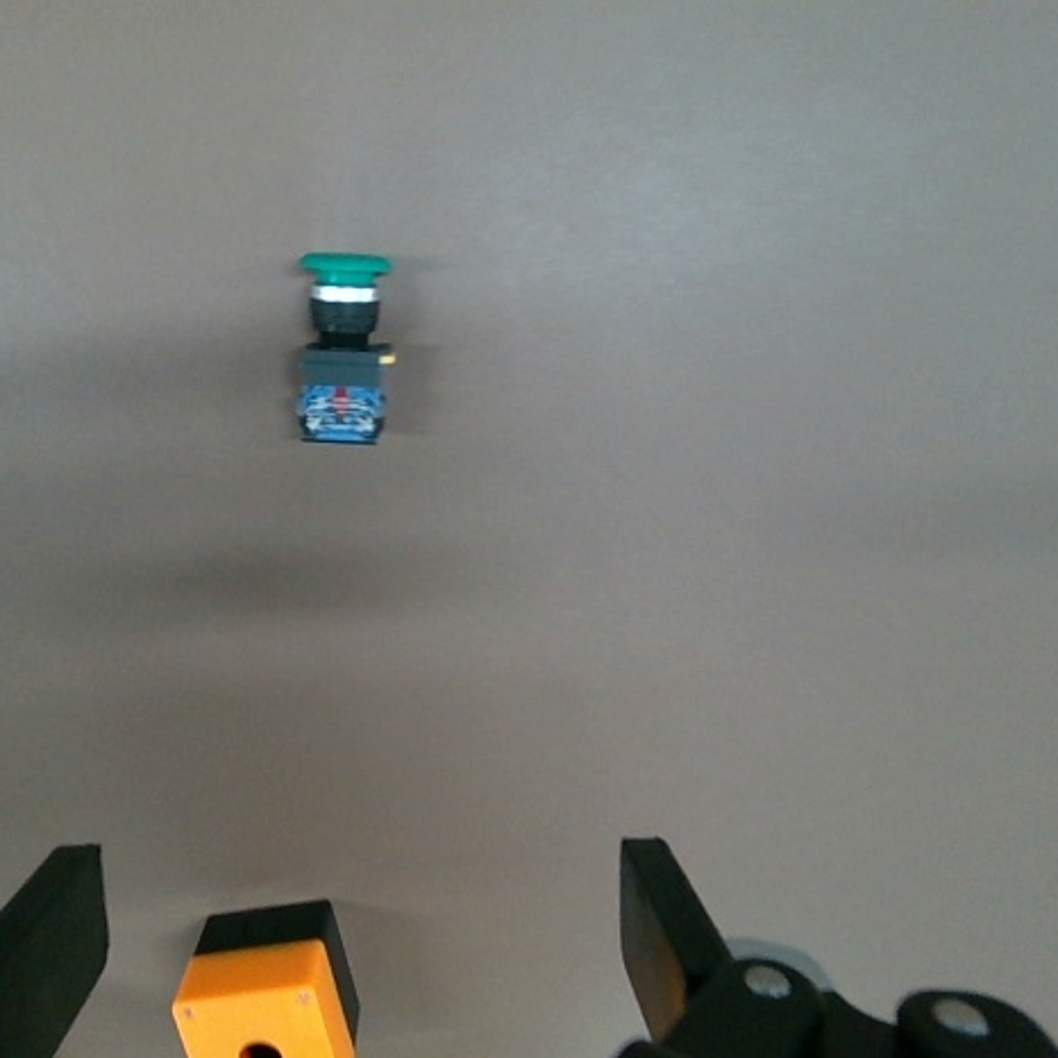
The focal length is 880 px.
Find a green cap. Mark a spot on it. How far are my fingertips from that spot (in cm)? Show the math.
Where the fingertips would meet: at (363, 857), depth ≈ 16.4 cm
Green cap: at (341, 271), depth ≈ 35.3 cm
Forward = object depth - fingertip depth = 35.3 - 16.4 = 18.9 cm
Right of the fingertips ≈ -2.1 cm
Down from the fingertips ≈ -16.7 cm
Total distance = √(forward² + right² + down²) = √(18.9² + (-2.1)² + (-16.7)²) = 25.3 cm
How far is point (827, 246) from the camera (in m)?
0.37
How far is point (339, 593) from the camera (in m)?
0.42
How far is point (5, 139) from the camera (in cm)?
36.9
